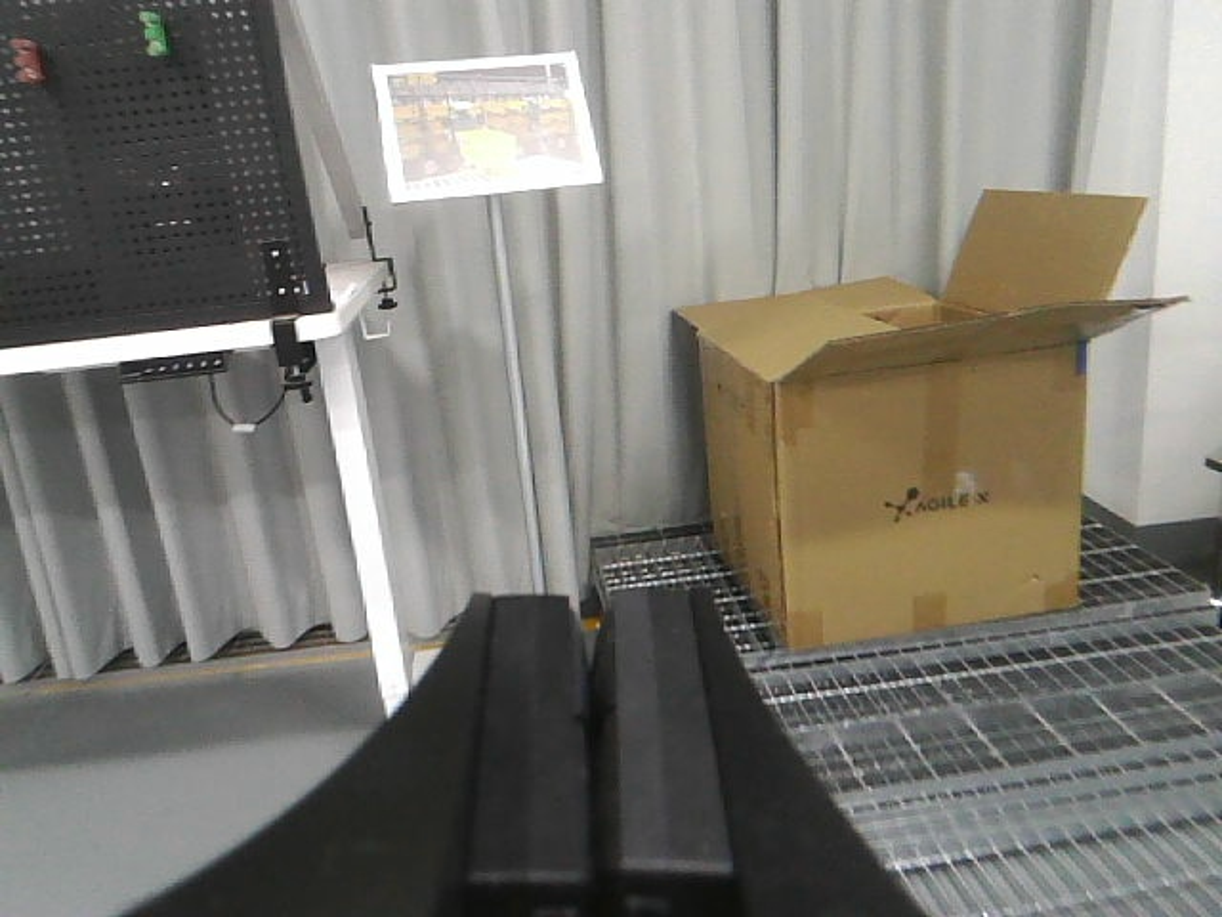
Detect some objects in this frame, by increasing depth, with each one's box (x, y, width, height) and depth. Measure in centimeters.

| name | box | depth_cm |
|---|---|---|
| black pegboard | [0, 0, 330, 348] | 110.7 |
| white sign stand | [372, 52, 231, 542] | 132.5 |
| white table | [0, 262, 409, 452] | 135.5 |
| cardboard box | [680, 191, 498, 457] | 142.7 |
| gray curtain | [0, 0, 1104, 680] | 192.6 |

